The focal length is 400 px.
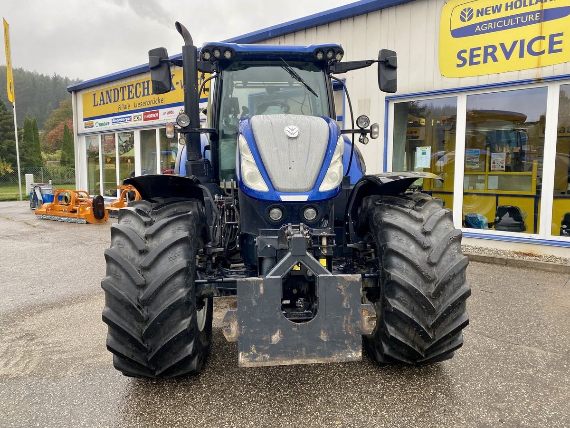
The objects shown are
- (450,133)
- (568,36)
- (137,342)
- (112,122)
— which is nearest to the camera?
(137,342)

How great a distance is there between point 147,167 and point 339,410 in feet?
40.2

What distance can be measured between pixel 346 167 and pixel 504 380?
82.9 inches

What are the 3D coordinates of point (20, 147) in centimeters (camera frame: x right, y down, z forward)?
(-2933, -735, 4475)

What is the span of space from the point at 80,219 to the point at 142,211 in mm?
9337

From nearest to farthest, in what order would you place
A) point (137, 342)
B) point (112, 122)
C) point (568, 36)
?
point (137, 342)
point (568, 36)
point (112, 122)

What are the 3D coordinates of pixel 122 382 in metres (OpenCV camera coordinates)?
(-1.13, 1.17, 2.81)

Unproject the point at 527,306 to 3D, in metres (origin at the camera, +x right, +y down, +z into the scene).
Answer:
(2.61, 0.99, 4.33)

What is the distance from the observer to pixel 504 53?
6328mm

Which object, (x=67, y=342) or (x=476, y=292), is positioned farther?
(x=476, y=292)

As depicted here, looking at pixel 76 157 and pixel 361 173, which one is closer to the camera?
pixel 361 173

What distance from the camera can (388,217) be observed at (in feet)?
9.02

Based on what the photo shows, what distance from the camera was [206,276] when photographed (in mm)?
2807

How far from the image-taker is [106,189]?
14.9 m

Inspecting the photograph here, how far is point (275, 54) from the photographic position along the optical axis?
3500 millimetres

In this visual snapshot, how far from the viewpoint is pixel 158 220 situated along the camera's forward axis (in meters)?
2.74

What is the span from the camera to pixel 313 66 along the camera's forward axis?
3631 mm

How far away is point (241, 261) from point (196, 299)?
0.59m

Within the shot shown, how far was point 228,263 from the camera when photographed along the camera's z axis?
10.9 ft

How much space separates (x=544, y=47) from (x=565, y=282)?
3460mm

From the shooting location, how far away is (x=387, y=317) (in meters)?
2.54

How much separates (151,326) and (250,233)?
2.79 ft
